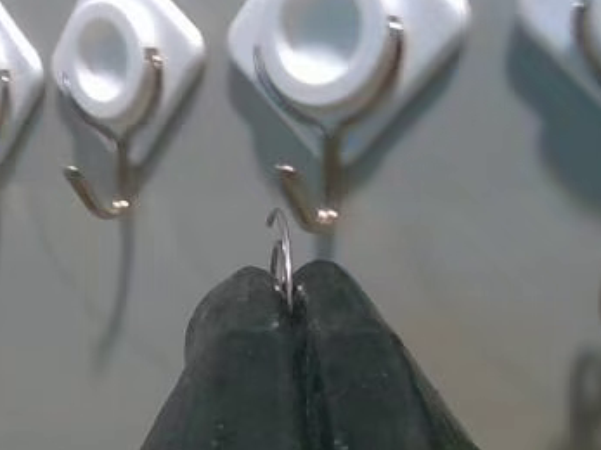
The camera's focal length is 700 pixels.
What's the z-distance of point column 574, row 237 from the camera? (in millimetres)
About 127mm from the camera.
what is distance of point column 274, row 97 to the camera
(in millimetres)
150mm or so.
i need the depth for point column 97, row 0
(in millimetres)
About 172mm.
